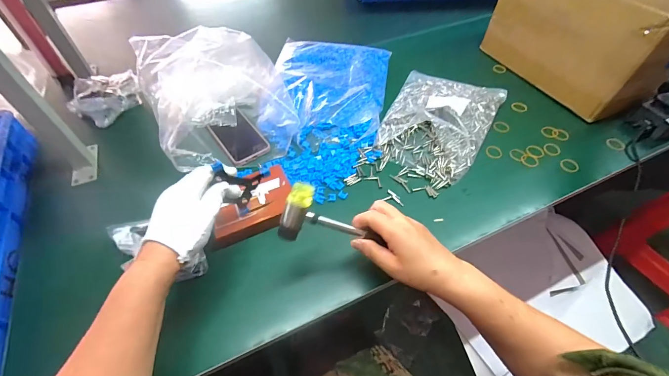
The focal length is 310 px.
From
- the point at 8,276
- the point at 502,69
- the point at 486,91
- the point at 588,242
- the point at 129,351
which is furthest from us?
the point at 588,242

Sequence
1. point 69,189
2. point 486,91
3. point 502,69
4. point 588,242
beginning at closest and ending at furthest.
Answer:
point 69,189 < point 486,91 < point 502,69 < point 588,242

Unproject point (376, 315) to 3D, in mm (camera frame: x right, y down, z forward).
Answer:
(155, 470, 1142)

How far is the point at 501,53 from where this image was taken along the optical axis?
81.3 cm

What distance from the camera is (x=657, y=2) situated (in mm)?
519

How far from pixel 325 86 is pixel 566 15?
1.733 ft

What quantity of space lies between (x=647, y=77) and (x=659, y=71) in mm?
21

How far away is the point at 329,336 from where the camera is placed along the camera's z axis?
0.633m

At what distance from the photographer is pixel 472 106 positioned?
657mm

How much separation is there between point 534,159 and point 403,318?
776mm

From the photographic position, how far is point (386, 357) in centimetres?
55.7

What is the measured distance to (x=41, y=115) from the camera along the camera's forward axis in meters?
0.500

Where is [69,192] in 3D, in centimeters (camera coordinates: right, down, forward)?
(-47.7, 0.8, 55.9)

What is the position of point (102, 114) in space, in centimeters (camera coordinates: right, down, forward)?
(-49.7, -15.8, 66.5)

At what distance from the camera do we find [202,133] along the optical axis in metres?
0.640

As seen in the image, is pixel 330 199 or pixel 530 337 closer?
pixel 530 337

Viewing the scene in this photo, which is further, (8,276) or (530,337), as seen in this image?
(8,276)

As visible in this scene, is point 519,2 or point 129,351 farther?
point 519,2

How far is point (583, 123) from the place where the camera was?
68.7 cm

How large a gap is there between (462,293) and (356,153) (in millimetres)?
334

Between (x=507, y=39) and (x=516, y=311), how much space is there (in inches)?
28.20

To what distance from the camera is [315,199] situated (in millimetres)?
544

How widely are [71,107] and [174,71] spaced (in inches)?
8.73
